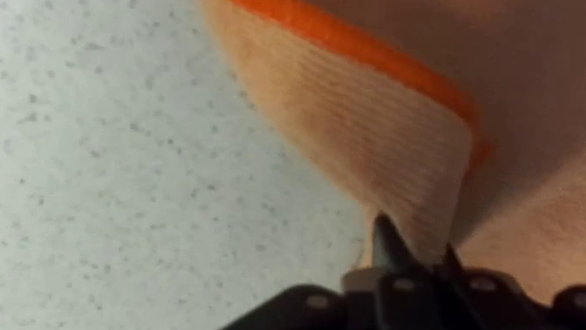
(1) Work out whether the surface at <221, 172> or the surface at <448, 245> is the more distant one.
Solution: Looking at the surface at <221, 172> and the surface at <448, 245>, the one further back is the surface at <221, 172>.
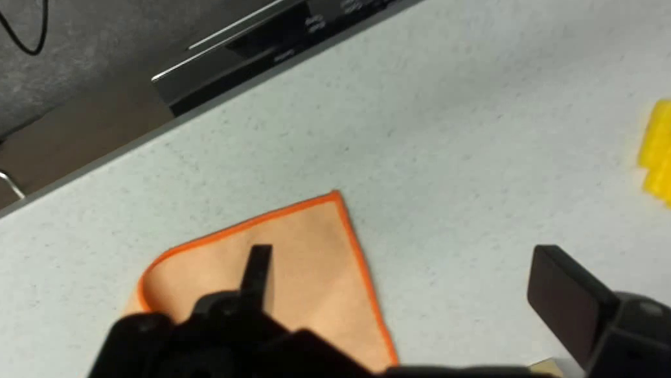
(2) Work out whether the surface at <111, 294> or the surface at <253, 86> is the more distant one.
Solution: Looking at the surface at <111, 294> and the surface at <253, 86>, the one further back is the surface at <111, 294>.
